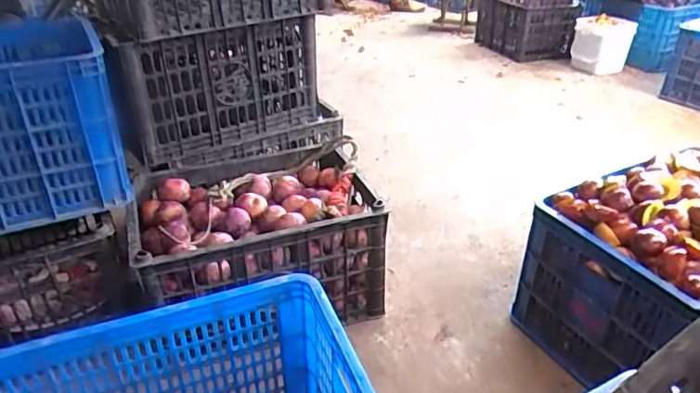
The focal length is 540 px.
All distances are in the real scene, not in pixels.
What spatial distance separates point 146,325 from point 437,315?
621 mm

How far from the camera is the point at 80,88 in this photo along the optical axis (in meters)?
0.876

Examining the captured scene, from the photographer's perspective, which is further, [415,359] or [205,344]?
[415,359]

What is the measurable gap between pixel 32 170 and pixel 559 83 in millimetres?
2087

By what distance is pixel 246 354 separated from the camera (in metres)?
0.890

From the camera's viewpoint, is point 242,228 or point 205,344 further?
point 242,228

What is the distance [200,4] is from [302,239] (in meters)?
0.561

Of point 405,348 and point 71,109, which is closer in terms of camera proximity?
point 71,109

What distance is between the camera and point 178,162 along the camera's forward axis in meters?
1.197

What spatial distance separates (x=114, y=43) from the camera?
1.028 meters

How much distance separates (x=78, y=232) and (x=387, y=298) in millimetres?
788

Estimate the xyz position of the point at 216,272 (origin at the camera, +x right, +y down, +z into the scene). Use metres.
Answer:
(-0.245, 0.141, 0.984)

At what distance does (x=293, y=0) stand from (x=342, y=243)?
473 mm

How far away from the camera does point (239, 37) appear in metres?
1.217

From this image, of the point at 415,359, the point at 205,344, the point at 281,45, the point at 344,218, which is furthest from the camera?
the point at 281,45

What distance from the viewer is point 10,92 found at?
0.840m

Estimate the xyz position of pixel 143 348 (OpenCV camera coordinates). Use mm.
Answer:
(-304, 225, 788)

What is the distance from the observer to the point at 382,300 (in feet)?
3.918

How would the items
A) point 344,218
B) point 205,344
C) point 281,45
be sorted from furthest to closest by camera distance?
point 281,45 → point 344,218 → point 205,344

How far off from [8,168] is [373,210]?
0.640 m

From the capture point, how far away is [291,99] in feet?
5.122

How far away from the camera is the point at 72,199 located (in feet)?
3.187

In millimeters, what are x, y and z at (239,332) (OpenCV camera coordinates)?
(-175, 216, 851)
